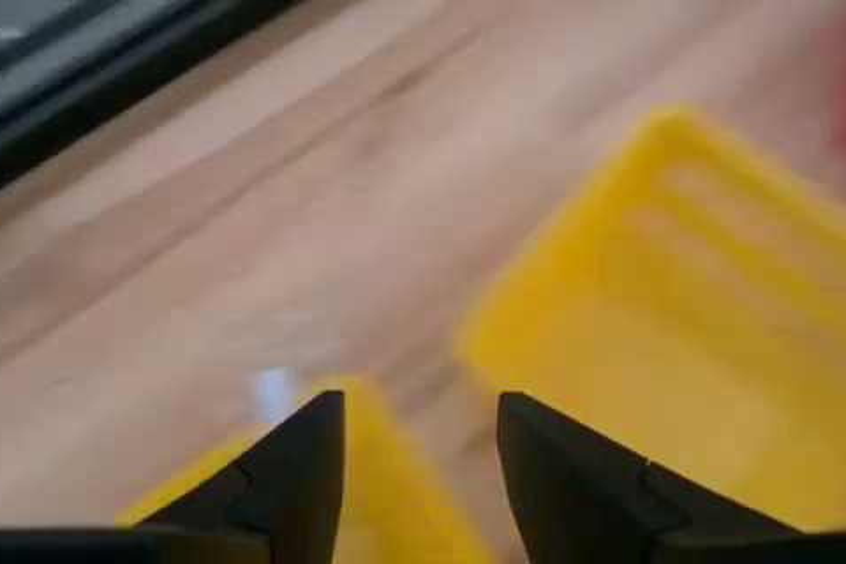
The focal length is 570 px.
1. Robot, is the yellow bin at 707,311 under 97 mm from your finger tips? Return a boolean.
False
